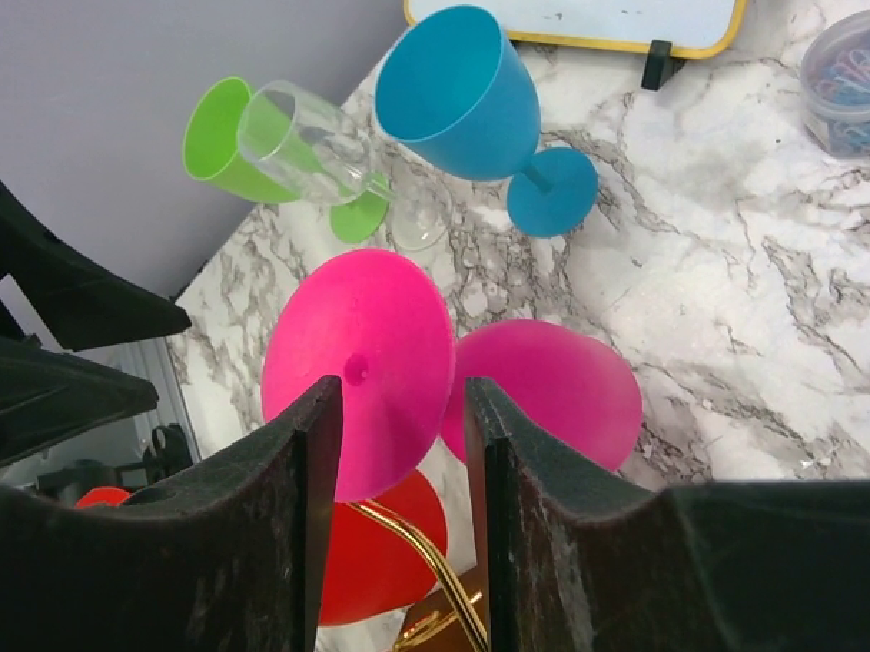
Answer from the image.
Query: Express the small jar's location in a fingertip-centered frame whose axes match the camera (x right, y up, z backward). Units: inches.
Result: (9.1, 6.2, -5.9)
